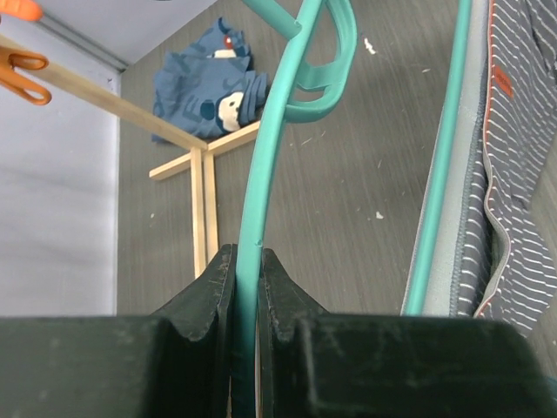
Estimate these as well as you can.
How far does the camera sit from point (288, 324)? Round it. Use a full sentence.
Relative to the camera, point (288, 324) sits at a depth of 7 centimetres.
Measure how far point (304, 134) and point (288, 324) are from each other. Round it. Use a full sentence.
As the crow flies, point (304, 134) to point (288, 324) is 49 centimetres.
I'd like the distance from the camera to point (207, 307). Round it. Use a full sentence.
The camera sees point (207, 307) at a depth of 8 centimetres.
Distance of point (346, 106) from the lens? Round it. Use a full sentence.
The range from the camera to point (346, 106) is 52 centimetres.
